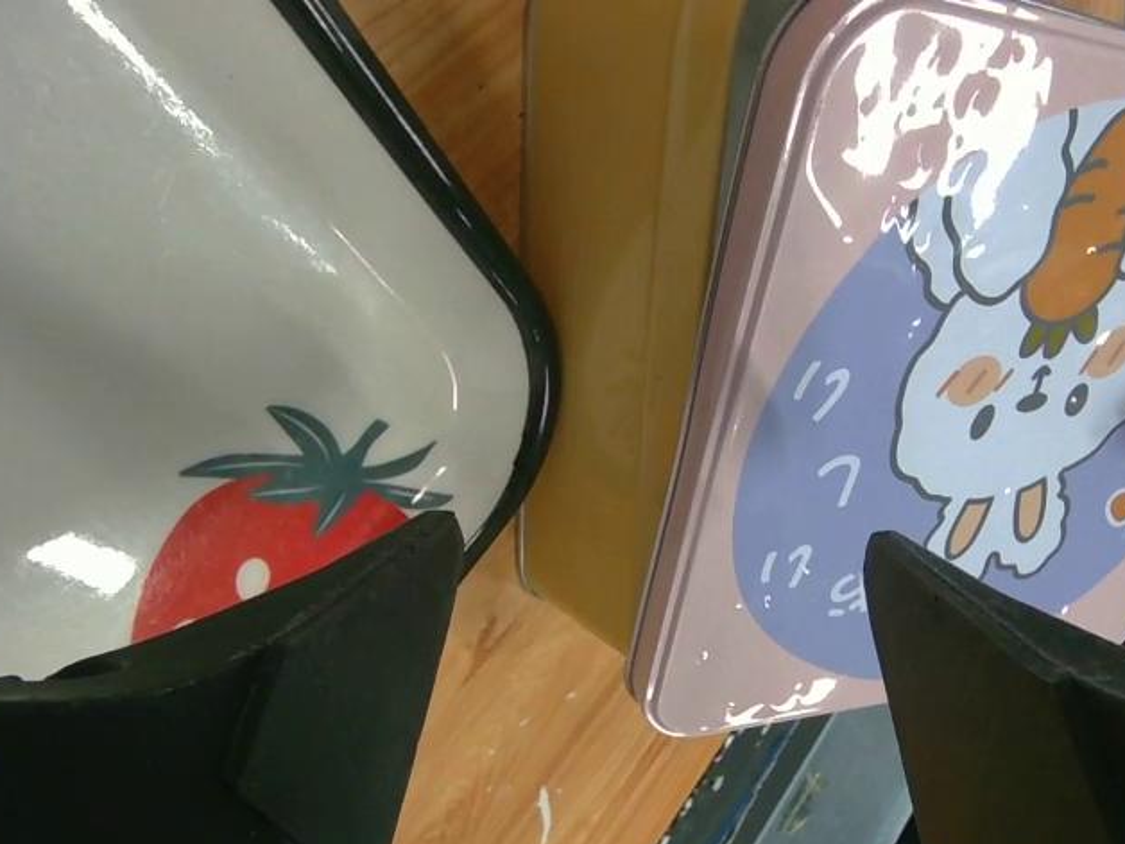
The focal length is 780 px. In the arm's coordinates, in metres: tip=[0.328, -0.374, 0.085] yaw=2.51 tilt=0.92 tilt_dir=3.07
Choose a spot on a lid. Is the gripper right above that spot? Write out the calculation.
Lid: at (1041, 196)
Spot straight below the gripper: (459, 433)
Offset right in the image ~ 0.078 m
Offset up in the image ~ 0.059 m
Image right, in the arm's axes = (cos(yaw), sin(yaw)) = (cos(2.51), sin(2.51)) = (-0.807, 0.590)
Image up, in the arm's axes = (-sin(yaw), cos(yaw)) = (-0.590, -0.807)
Move = offset right * image right + offset up * image up = 0.078 * (-0.807, 0.590) + 0.059 * (-0.590, -0.807) = (-0.098, -0.002) m
New position = tip + move = (0.328, -0.374) + (-0.098, -0.002) = (0.230, -0.376) m
Length of the move = sqrt((-0.098)**2 + (-0.002)**2) = 0.098 m
Lined up (within 0.02 m)? 0.098 >= 0.02, so no
